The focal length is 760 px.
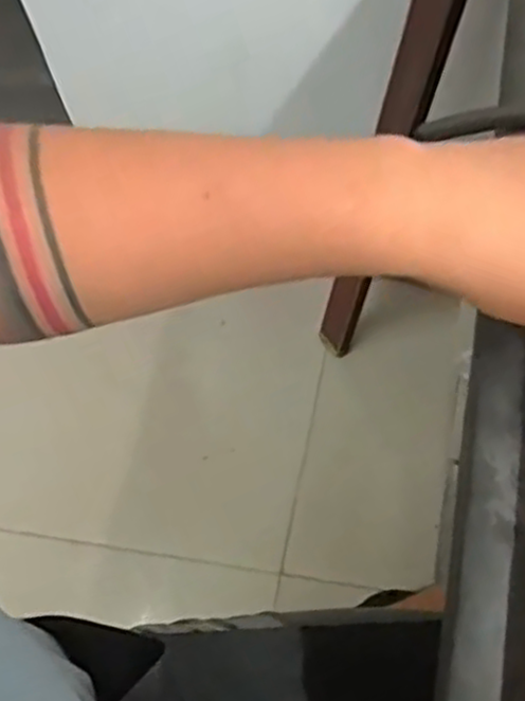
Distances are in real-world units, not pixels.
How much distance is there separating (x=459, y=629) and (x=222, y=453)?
951mm

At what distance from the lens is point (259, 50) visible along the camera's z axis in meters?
1.194

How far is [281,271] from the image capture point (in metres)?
0.373

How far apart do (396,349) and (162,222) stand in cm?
95.4

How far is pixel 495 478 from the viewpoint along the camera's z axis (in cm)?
38.8

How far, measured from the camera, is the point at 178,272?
379 millimetres

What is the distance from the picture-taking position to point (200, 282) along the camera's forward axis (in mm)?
388

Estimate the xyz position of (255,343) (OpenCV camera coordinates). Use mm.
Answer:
(-5, -3, 1325)

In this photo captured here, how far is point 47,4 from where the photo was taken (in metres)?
1.152

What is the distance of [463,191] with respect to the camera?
346mm

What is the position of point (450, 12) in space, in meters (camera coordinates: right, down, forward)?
(0.199, -0.341, 0.819)

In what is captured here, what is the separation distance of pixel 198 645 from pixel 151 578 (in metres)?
0.696

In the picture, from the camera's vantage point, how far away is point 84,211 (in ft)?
1.177

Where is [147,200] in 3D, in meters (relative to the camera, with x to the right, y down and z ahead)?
(-0.047, -0.062, 0.355)

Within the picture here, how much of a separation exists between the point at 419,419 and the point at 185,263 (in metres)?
0.944

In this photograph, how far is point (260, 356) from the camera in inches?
52.13
